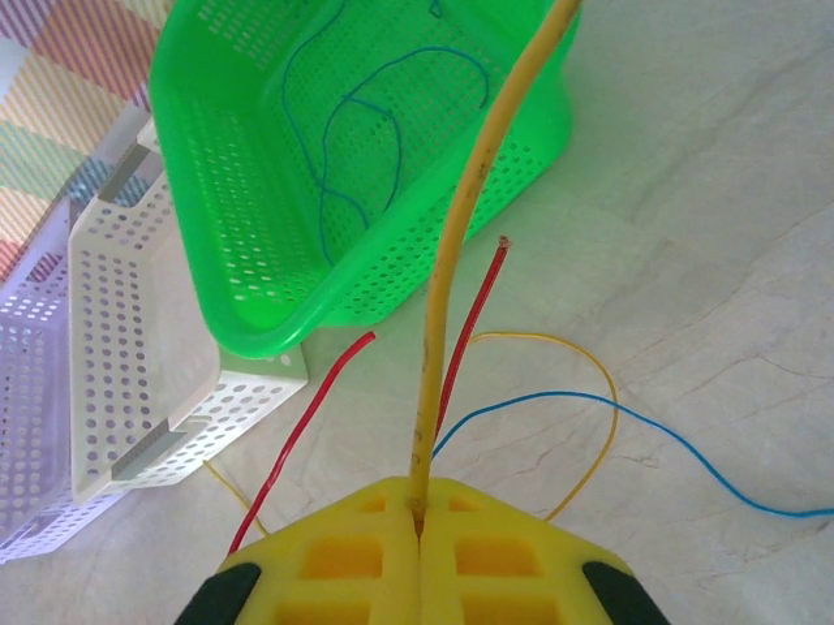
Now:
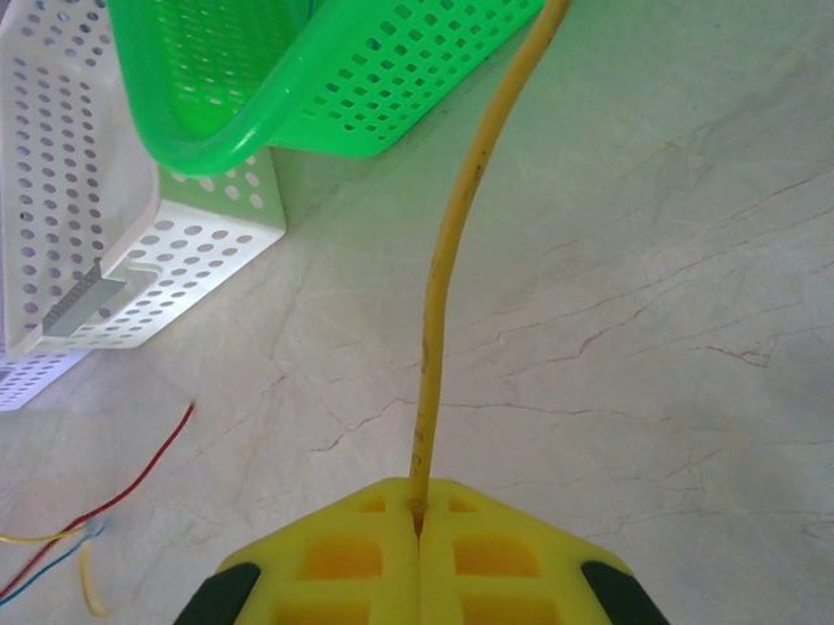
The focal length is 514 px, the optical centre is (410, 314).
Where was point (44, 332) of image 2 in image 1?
[113, 477]
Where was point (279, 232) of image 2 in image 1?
[303, 382]
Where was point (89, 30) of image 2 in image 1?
[140, 224]
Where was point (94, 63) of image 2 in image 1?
[141, 246]
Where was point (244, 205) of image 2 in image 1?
[276, 364]
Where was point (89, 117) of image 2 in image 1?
[136, 289]
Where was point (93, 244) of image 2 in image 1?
[140, 396]
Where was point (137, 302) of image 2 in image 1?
[187, 446]
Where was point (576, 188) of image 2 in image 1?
[521, 346]
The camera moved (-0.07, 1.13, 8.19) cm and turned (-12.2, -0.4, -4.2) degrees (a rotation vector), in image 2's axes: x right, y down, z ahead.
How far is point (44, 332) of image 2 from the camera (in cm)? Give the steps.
Match in image 1: (113, 477)
Lens distortion: small
Without the rotation = (113, 477) rotated by (12.2, 0.4, 4.2) degrees = (122, 341)
Shift in x = 122 − 44 = 78 px
Pixels from centre = 122 − 410 = -288 px
Depth = (focal length × move right − pixels from centre × move ahead) / shift = (514 × (-0.07) − (-288) × 8.19) / 78 = (-35.98 − (-2358.72)) / 78 = 2322.74 / 78 = 29.8 cm
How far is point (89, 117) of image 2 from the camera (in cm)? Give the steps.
Match in image 1: (136, 289)
Lens distortion: small
Without the rotation = (136, 289) rotated by (12.2, 0.4, 4.2) degrees = (137, 156)
Shift in x = 137 − 89 = 48 px
Pixels from centre = 137 − 410 = -273 px
Depth = (focal length × move right − pixels from centre × move ahead) / shift = (514 × (-0.07) − (-273) × 8.19) / 48 = (-35.98 − (-2235.87)) / 48 = 2199.89 / 48 = 45.8 cm
